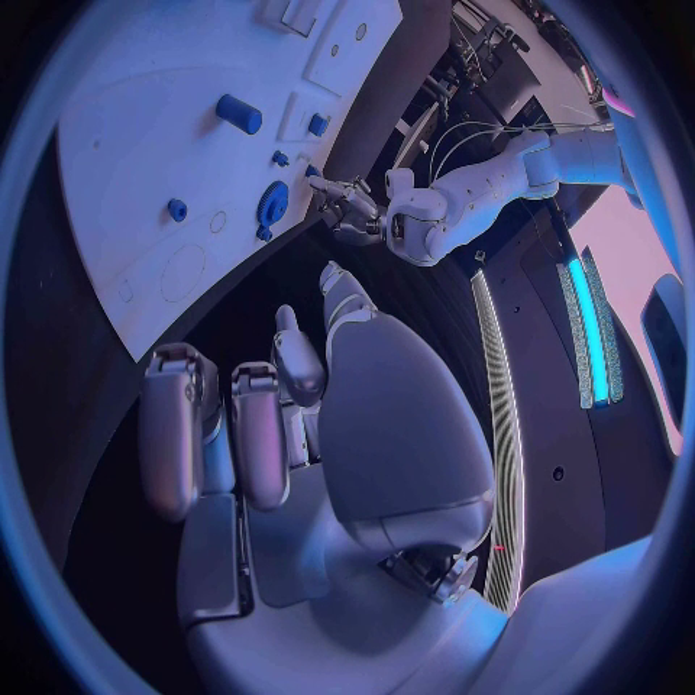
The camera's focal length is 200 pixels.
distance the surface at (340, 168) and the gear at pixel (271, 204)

0.269 m.

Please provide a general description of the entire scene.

A wide-angle view shows a robotic hand with thick, smooth fingers in the foreground, and a second robotic arm reaching towards a pale board. Several blue parts, including a cylinder and a toothed wheel, are on the board. The surroundings are dark, with a bright cyan light strip on the right and cables and equipment in the background.

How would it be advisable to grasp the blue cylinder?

Grip it gently around its curved sides

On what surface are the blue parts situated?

A pale, flat board

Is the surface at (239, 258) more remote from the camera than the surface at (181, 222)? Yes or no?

Yes.

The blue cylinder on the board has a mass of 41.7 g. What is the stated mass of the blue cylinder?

41.7 g

